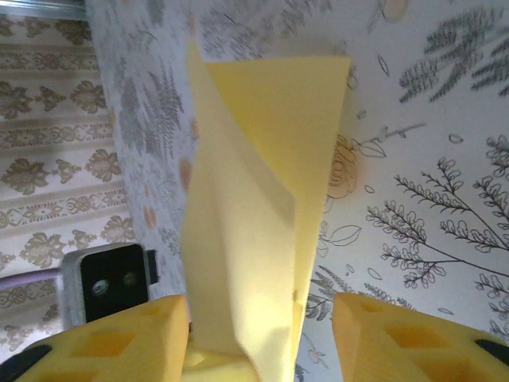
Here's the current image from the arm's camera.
Is the yellow paper seen at [267, 113] less than 16 centimeters from where the fingers end? True or false?
true
